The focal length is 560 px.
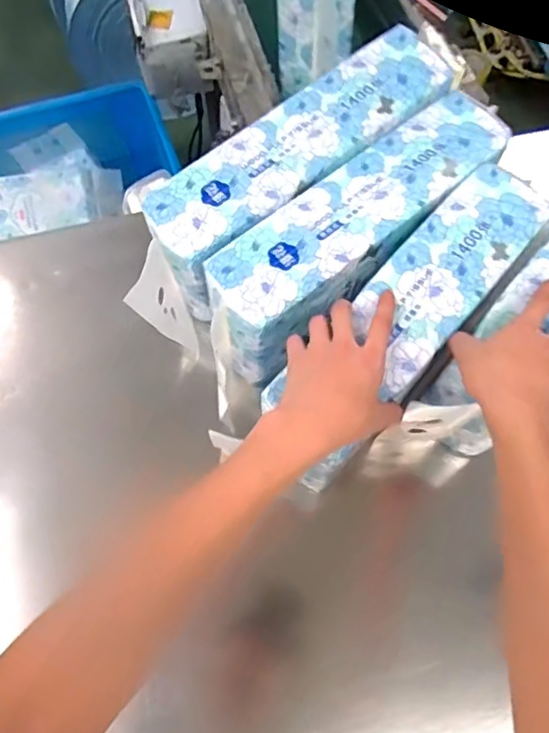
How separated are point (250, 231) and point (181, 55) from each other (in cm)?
49.9

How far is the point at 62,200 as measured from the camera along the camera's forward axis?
1.16m

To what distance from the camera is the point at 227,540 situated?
1.184 feet

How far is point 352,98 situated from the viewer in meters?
0.57

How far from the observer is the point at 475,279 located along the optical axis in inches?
20.45

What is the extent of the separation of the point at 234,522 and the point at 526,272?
14.08 inches

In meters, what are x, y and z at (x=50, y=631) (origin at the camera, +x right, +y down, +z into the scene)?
(-0.126, 0.149, 0.316)

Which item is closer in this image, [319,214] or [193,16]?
[319,214]

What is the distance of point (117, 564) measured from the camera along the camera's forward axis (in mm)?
334

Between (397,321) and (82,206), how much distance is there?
87.1 centimetres

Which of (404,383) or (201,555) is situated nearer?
(201,555)

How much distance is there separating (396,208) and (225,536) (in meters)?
0.35

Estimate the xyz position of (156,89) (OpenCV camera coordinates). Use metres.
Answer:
(-0.198, -0.465, 0.942)

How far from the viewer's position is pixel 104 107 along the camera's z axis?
1.23 metres

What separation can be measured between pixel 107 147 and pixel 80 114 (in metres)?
0.09

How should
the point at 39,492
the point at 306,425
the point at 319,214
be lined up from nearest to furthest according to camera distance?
the point at 306,425 → the point at 319,214 → the point at 39,492

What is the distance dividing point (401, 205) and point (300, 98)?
0.502 ft

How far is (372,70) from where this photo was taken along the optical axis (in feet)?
1.88

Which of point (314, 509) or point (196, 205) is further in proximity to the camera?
point (314, 509)

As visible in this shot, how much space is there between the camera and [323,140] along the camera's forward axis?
55.3 cm

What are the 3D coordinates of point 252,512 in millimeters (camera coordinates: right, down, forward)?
(-15, 96, 371)

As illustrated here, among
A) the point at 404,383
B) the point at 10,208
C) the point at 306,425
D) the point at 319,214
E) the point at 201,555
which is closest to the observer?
the point at 201,555

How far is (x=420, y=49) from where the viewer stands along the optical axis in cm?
57.9
